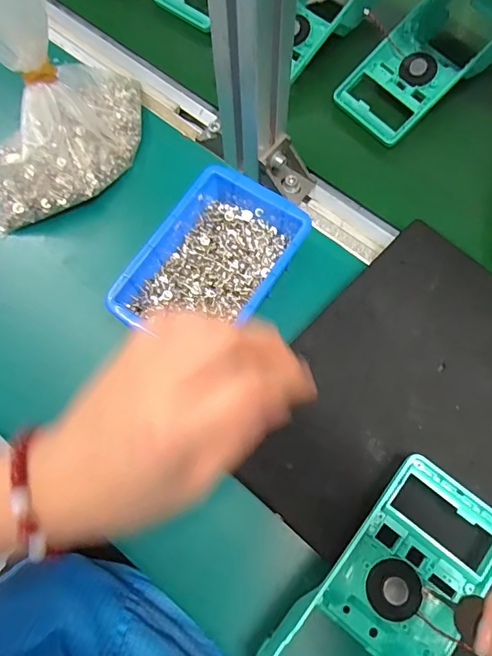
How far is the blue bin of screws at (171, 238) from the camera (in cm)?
37.4
